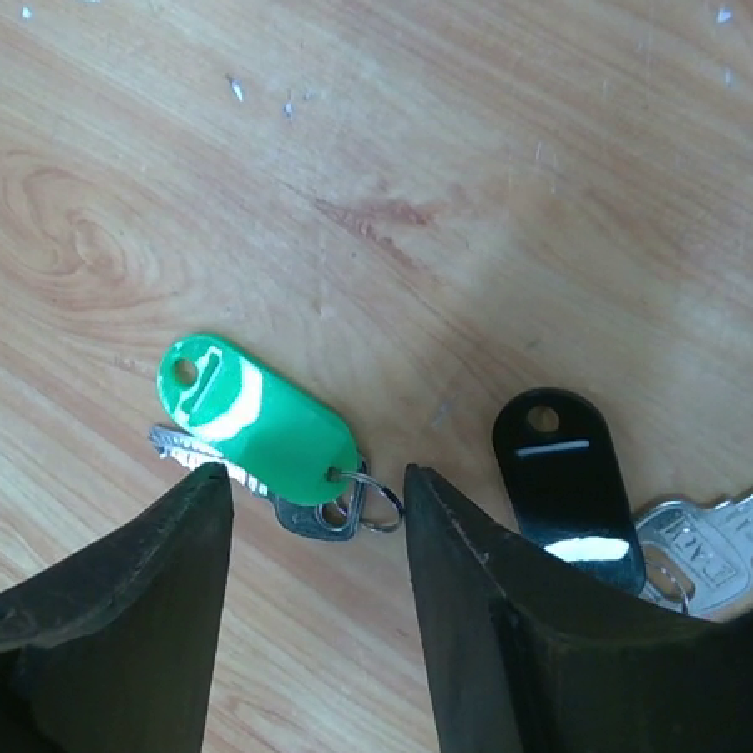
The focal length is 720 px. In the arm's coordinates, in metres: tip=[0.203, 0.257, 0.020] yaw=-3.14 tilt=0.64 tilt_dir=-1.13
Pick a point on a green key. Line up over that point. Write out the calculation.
Green key: at (234, 404)
Going straight down, the gripper lands at: (302, 479)
Offset right in the picture ≈ -0.015 m
Offset up in the picture ≈ 0.015 m
Picture right, in the arm's axes = (cos(yaw), sin(yaw)) = (cos(-3.14), sin(-3.14)) = (-1.000, -0.002)
Picture up, in the arm's axes = (-sin(yaw), cos(yaw)) = (0.002, -1.000)
Move = offset right × picture right + offset up × picture up = -0.015 × (-1.000, -0.002) + 0.015 × (0.002, -1.000) = (0.015, -0.015) m
Target = tip + move = (0.203, 0.257) + (0.015, -0.015) = (0.218, 0.242) m
Length of the move = √(0.015² + (-0.015)²) = 0.021 m
Already lined up (within 0.02 m)? 0.021 ≥ 0.02, so no
